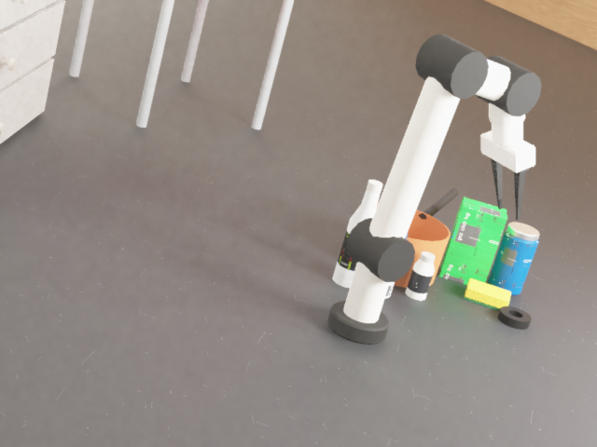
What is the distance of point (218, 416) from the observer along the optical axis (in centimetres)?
200.2

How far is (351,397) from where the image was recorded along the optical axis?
2.177 meters

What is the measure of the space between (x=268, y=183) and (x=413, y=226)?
1.421 ft

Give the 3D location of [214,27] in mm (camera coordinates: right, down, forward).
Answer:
(-306, -711, 4507)

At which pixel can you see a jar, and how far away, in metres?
(514, 257), 2.774 metres

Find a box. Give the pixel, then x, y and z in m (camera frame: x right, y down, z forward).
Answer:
(473, 242), at (0.389, 0.043, 2.772)

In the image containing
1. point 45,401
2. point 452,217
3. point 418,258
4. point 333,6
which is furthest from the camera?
point 333,6

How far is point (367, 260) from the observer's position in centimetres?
234.2

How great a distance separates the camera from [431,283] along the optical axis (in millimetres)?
2752

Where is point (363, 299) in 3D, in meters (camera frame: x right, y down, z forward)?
(0.124, 0.145, 2.377)

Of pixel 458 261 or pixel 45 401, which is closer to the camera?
pixel 45 401

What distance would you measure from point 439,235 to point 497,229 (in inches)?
5.18

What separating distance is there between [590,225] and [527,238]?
2.499 feet

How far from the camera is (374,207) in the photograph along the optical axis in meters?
2.573

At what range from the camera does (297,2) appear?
533.4 centimetres

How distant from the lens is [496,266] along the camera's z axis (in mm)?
2806

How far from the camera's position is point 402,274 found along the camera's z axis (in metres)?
2.368

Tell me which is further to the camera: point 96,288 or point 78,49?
point 78,49

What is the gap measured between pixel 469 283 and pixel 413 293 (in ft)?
0.517
